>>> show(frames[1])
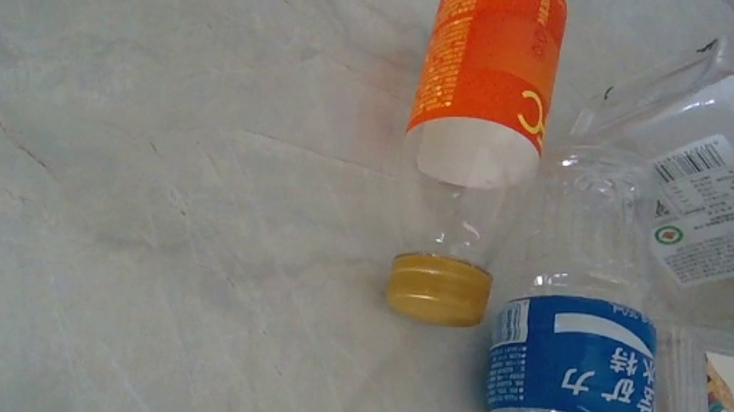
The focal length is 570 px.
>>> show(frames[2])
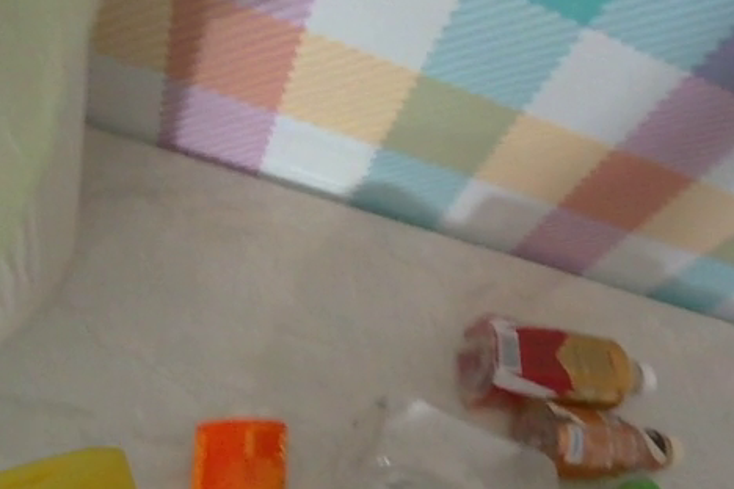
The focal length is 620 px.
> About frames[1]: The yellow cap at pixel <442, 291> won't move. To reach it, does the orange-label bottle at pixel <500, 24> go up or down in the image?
down
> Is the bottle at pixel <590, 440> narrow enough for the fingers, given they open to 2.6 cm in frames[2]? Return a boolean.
false
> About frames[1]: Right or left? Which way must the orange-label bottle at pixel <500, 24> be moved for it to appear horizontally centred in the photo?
left
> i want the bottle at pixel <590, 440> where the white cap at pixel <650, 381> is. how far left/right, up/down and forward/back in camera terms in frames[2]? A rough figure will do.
right: 7 cm; up: 3 cm; forward: 8 cm
